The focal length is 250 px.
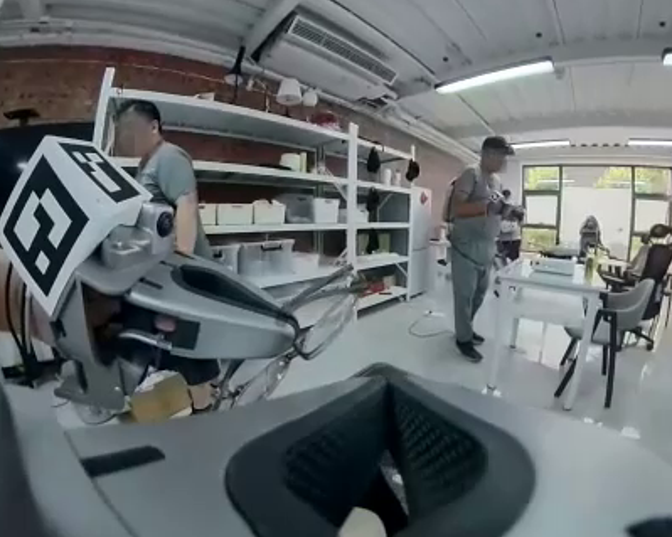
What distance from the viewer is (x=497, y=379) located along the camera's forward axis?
146.6cm

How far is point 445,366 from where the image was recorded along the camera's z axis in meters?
1.732

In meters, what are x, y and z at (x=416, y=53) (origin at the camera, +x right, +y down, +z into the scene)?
(0.753, -2.300, 2.082)

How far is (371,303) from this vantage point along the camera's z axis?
2805mm

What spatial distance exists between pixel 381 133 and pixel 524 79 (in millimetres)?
2028

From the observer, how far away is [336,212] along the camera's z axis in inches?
88.88

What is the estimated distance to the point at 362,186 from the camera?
2428 millimetres

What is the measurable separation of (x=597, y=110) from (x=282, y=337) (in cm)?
466.2

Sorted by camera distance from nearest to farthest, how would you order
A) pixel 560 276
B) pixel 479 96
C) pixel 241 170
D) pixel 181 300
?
pixel 181 300 → pixel 560 276 → pixel 241 170 → pixel 479 96

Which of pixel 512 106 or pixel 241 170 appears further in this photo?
pixel 512 106

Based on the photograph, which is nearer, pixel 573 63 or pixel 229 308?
pixel 229 308

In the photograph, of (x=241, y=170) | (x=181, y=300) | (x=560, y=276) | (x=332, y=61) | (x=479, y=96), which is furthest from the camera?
(x=479, y=96)

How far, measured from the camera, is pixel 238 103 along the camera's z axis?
2.145 meters

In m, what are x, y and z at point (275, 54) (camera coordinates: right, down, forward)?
(-0.636, -1.902, 1.900)

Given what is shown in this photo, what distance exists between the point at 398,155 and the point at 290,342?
2.987 meters

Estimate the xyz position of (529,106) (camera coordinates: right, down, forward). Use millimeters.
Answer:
(2704, -2381, 2582)

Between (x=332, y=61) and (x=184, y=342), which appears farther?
(x=332, y=61)

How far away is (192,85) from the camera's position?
6.283ft

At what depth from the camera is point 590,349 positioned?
4.975 feet

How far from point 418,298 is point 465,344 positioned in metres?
1.415

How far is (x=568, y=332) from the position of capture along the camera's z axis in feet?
3.695

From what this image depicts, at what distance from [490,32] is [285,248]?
8.899ft

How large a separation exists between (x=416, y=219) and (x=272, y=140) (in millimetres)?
1938
